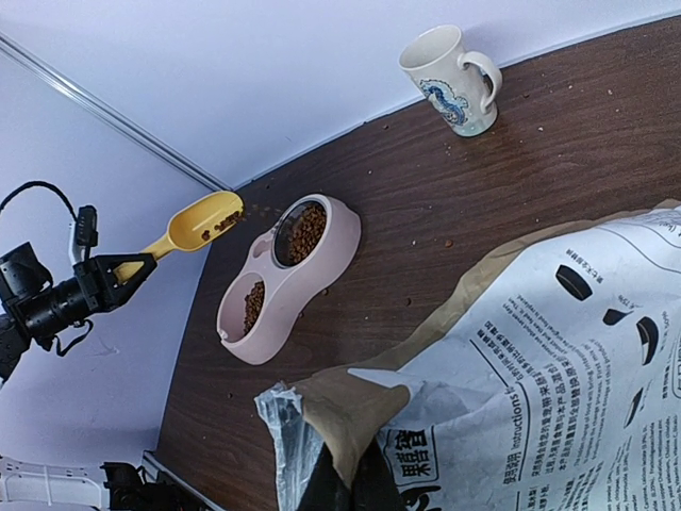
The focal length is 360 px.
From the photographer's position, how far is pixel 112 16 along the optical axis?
506 millimetres

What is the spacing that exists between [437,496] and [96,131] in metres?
0.982

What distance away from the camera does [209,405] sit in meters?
0.587

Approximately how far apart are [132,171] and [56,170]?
20.3cm

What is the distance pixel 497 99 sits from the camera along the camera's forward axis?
1.544 feet

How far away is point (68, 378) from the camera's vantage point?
57.9 centimetres

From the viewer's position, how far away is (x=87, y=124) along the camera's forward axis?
2.297 ft

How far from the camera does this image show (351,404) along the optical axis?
89 mm

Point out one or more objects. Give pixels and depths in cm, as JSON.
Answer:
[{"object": "pink dish", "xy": [343, 237], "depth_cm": 51.1}]

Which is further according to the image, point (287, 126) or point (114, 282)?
point (287, 126)

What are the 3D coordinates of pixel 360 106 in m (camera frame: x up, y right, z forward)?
(0.283, 0.028, 0.663)

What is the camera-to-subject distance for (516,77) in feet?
1.528

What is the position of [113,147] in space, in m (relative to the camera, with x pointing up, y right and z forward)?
(0.265, -0.585, 0.754)

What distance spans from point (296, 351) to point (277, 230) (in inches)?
7.97

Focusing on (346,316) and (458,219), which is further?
(346,316)

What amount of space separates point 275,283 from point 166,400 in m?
0.503

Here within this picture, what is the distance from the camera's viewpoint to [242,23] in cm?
52.8

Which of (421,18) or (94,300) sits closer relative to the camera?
(94,300)
